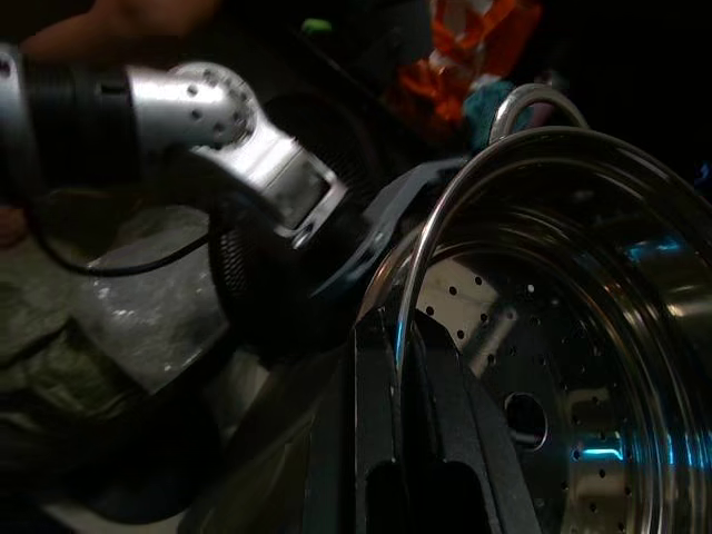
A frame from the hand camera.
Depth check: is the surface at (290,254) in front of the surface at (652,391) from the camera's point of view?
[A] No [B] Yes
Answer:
A
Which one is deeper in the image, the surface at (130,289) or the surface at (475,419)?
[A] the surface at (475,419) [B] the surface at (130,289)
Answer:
B
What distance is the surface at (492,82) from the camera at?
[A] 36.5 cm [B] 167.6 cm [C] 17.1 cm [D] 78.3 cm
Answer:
D
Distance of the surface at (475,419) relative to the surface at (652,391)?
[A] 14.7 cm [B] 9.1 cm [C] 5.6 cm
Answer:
A
